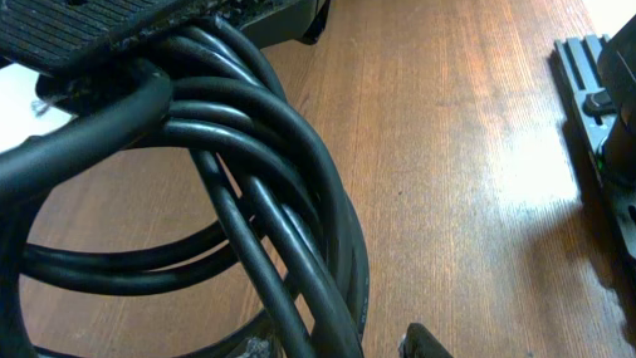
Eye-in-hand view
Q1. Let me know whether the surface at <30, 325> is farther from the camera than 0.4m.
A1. yep

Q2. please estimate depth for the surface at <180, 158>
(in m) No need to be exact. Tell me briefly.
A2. 0.58m.

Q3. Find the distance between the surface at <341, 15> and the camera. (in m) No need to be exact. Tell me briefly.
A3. Roughly 0.68m from the viewpoint.

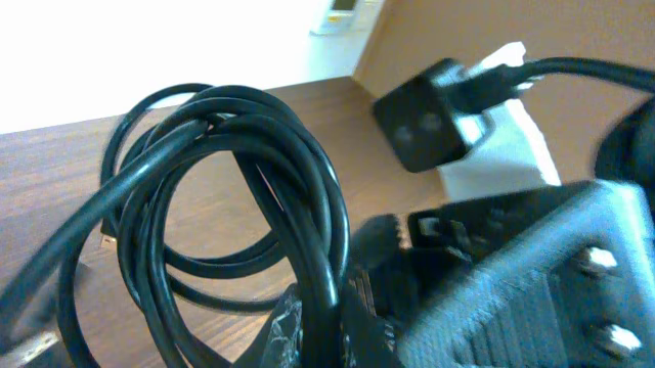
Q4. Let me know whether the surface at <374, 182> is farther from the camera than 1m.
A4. nope

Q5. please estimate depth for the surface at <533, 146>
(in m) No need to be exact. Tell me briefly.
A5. 0.14m.

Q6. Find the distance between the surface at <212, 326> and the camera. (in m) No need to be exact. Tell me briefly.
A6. Roughly 0.38m from the viewpoint.

